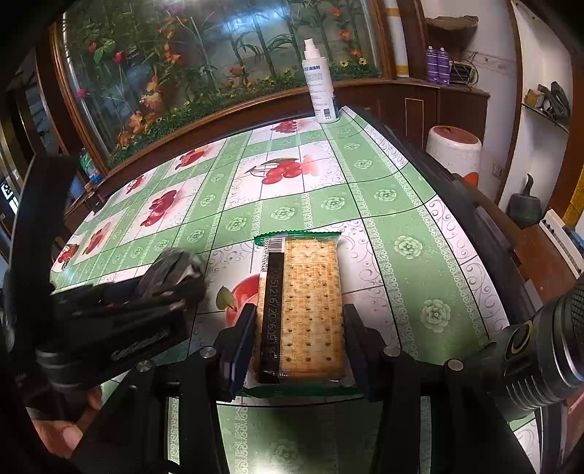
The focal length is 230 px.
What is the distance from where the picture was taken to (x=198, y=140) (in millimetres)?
1004

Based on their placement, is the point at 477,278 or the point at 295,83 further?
the point at 295,83

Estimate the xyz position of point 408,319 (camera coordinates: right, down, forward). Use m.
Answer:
(0.068, 0.042, 0.121)

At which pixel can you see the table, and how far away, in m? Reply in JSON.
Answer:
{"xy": [383, 204], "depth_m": 0.192}

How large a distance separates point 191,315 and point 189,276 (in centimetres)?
3.2

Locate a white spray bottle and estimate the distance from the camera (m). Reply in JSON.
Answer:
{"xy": [321, 88], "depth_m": 0.323}

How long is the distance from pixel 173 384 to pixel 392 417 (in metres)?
0.072

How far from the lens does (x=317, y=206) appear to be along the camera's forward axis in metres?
0.211

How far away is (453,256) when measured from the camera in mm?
138

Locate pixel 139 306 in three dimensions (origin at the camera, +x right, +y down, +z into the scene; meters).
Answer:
(-0.080, 0.028, 0.091)

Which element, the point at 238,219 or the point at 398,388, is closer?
the point at 398,388

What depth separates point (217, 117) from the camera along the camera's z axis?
92.6 cm

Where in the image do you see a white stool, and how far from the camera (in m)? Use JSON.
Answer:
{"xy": [454, 149], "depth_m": 0.694}

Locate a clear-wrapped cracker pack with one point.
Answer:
(304,307)

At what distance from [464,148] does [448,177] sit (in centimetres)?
78.9

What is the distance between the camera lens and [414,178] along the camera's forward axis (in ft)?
0.642

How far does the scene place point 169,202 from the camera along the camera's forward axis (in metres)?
0.305

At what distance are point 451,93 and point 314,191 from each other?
114.1cm

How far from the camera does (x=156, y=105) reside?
84.7 centimetres

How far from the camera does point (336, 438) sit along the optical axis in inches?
3.37

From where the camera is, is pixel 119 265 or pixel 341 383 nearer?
pixel 341 383
